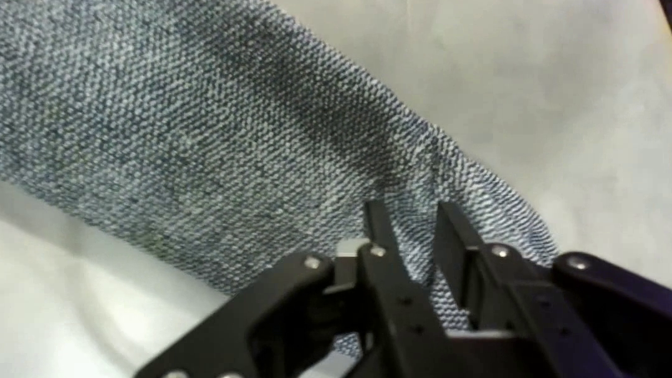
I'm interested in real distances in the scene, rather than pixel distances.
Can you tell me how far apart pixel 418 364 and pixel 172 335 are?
0.639 feet

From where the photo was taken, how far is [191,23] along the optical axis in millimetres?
199

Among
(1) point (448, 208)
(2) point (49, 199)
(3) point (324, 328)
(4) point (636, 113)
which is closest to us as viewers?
(3) point (324, 328)

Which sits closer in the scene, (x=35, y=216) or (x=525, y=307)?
(x=525, y=307)

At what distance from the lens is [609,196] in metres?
0.336

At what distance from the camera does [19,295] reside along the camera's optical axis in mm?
217

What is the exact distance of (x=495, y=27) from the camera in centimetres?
29.9

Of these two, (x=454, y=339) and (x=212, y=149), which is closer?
(x=454, y=339)

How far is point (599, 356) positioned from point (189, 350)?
0.245 ft

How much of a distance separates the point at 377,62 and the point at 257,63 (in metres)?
0.089

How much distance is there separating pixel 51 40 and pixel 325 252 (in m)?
0.149

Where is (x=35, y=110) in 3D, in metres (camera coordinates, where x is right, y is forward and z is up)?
(-0.123, 0.187, 0.032)

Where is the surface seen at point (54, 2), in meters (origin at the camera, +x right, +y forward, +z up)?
(-0.116, 0.188, 0.077)

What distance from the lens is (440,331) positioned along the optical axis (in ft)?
0.292

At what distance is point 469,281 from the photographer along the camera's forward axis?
13.9 cm

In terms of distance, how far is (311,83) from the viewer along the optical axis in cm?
21.2

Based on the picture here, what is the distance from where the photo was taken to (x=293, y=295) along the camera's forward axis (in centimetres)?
10.7

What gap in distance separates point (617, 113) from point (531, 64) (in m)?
0.084

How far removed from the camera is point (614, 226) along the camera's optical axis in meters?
0.338

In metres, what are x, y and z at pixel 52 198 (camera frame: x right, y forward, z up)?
(-0.123, 0.199, -0.004)

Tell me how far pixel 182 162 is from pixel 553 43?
0.260 metres

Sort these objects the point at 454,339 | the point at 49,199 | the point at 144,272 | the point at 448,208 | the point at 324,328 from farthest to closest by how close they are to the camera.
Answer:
1. the point at 144,272
2. the point at 49,199
3. the point at 448,208
4. the point at 324,328
5. the point at 454,339
